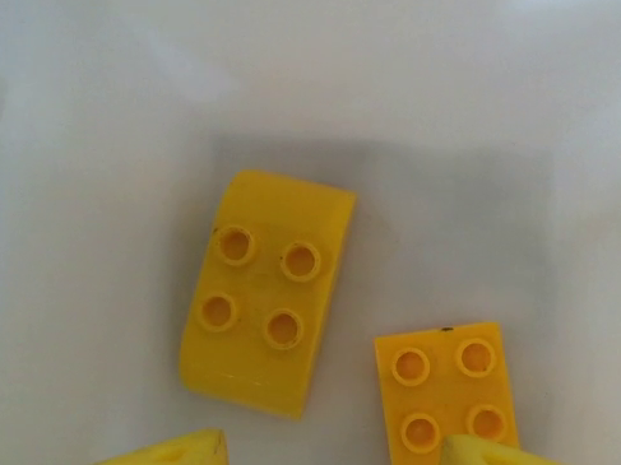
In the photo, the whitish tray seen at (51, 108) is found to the left of the gripper.
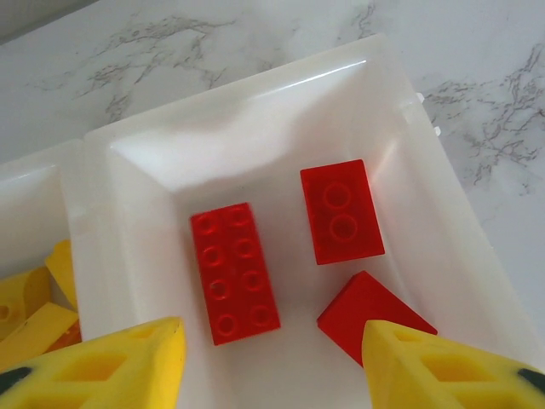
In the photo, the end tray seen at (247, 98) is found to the left of the gripper.
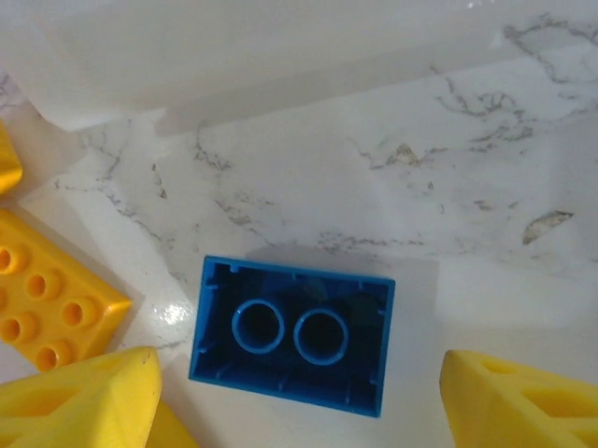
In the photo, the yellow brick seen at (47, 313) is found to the left of the gripper.
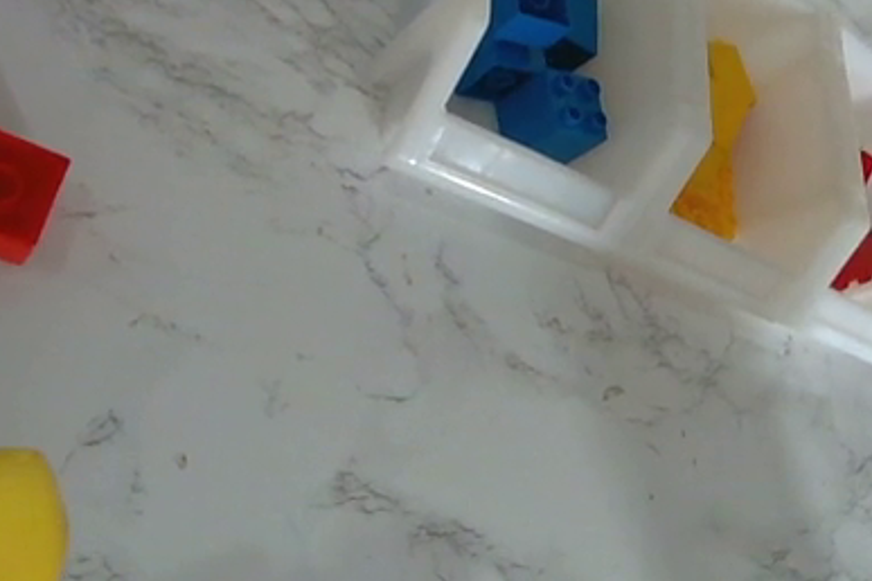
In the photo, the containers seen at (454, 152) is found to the left of the gripper.
